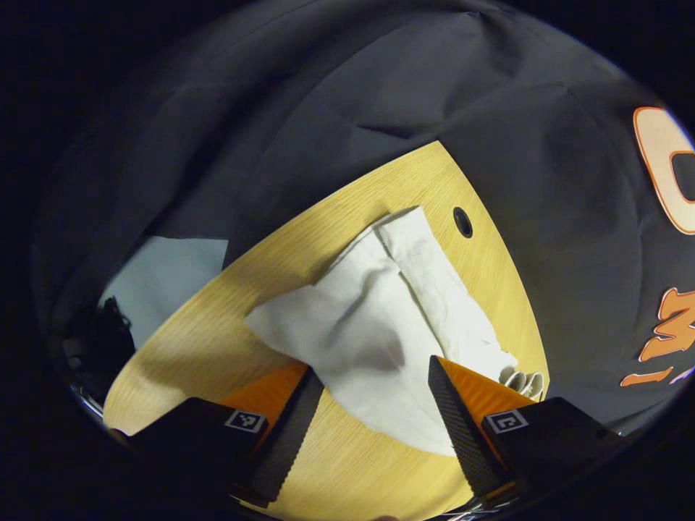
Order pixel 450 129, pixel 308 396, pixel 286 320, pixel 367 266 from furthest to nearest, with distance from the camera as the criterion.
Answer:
1. pixel 450 129
2. pixel 367 266
3. pixel 286 320
4. pixel 308 396

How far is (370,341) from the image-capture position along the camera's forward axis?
16.6 centimetres

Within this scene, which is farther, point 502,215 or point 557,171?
point 502,215

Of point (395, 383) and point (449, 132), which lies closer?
point (395, 383)

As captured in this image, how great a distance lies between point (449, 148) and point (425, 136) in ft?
0.213

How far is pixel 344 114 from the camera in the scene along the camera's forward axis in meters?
0.340

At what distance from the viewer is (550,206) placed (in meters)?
0.351

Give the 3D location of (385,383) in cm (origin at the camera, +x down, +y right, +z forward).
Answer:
(11.0, 2.7, 15.8)

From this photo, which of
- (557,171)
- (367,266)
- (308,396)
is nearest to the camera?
(308,396)

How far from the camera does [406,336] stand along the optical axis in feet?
0.603

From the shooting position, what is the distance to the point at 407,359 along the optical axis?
0.174m

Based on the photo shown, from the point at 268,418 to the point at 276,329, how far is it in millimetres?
82

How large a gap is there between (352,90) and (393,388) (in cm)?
46.6

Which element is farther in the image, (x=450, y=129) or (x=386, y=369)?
(x=450, y=129)

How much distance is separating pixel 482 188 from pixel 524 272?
28.1 cm

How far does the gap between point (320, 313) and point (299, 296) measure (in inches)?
0.81

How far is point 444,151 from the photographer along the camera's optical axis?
0.436 meters

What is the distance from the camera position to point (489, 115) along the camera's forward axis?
32.2 centimetres

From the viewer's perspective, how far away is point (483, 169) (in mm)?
416

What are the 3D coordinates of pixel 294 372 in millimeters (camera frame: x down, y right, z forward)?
(76, -34, 123)

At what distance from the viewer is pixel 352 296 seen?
0.590ft

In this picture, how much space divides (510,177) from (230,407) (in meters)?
0.581

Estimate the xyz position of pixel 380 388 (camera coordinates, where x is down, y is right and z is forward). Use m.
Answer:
(0.114, 0.023, 0.155)
